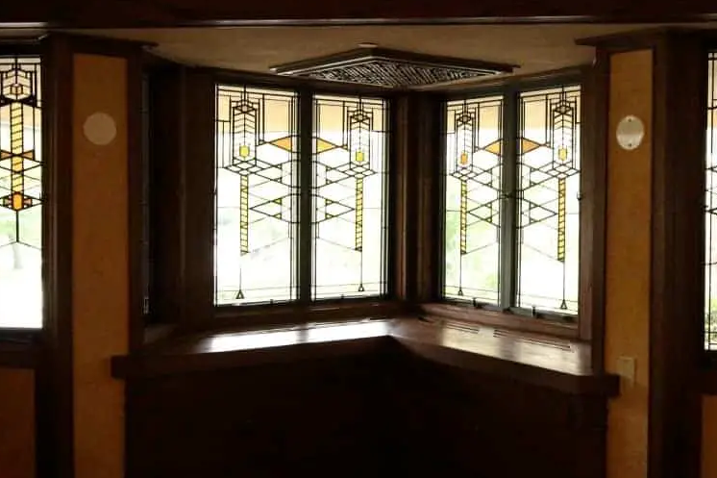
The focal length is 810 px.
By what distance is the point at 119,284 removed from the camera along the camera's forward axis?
11.6ft

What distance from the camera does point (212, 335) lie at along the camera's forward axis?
3999 millimetres

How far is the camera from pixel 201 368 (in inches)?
143

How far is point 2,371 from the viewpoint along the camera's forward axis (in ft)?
11.6

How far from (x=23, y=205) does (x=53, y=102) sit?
514mm

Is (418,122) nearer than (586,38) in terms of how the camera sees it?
No

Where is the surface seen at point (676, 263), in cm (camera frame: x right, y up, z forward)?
(120, -9, 299)

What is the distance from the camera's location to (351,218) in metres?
4.45

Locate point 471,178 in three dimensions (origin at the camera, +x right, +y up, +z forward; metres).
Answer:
(0.60, 0.32, 4.28)

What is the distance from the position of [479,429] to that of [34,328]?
6.60 feet

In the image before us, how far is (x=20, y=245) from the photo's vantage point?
358 centimetres

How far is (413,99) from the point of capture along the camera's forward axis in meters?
4.42

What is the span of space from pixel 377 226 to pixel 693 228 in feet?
6.27

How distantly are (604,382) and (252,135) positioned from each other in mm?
2153

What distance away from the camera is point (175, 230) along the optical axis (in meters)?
4.00

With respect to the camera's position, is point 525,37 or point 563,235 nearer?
point 525,37

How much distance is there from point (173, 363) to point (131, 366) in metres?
0.18

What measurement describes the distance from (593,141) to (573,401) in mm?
1125

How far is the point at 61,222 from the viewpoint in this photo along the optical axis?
11.0 feet

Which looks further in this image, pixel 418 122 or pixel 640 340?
pixel 418 122

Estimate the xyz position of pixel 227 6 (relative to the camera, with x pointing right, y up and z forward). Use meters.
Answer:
(-0.49, 0.86, 3.02)
